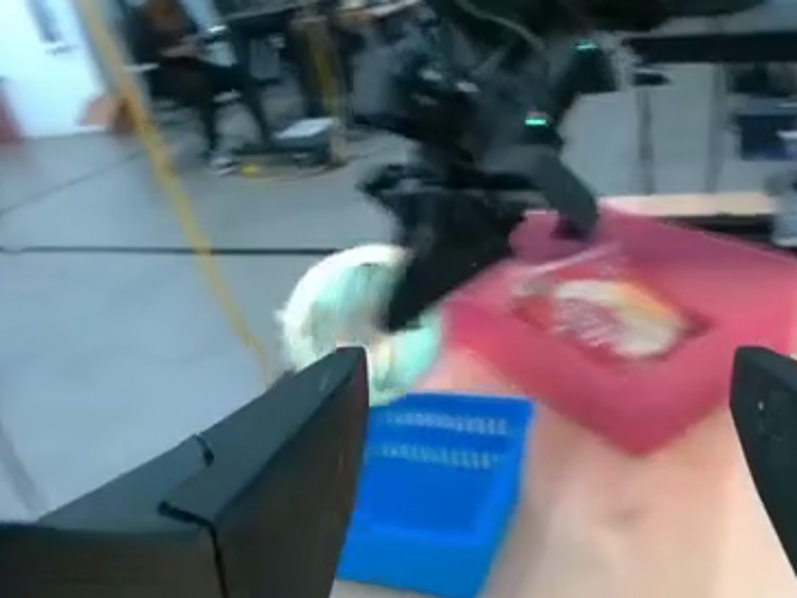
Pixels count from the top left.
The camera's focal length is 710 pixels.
Q: Tell me the horizontal and vertical moves to align the end effector with the blue basket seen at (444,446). Measure in meters. Use signs: + is right and down.
A: -0.035, +0.216
Q: fingertips to the blue basket, forward component along the gripper's axis only? Measure in meters.
A: 0.281
